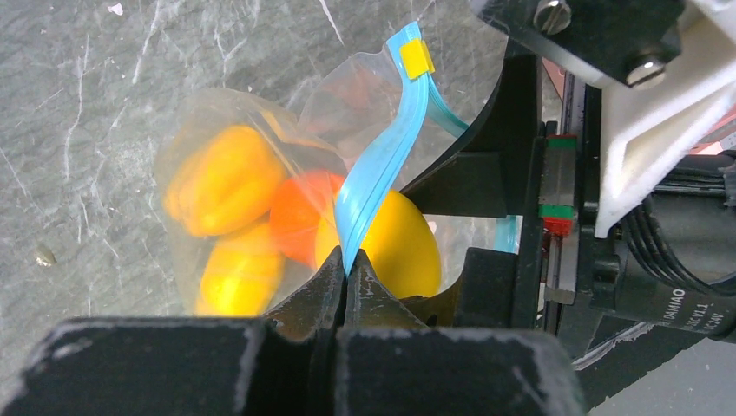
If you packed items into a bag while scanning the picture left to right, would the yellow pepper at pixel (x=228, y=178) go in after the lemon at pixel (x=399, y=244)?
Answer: no
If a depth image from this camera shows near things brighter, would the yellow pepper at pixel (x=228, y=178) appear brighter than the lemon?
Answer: no
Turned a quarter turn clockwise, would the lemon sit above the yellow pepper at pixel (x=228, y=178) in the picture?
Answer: no
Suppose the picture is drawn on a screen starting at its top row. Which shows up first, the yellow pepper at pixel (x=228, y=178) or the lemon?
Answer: the yellow pepper
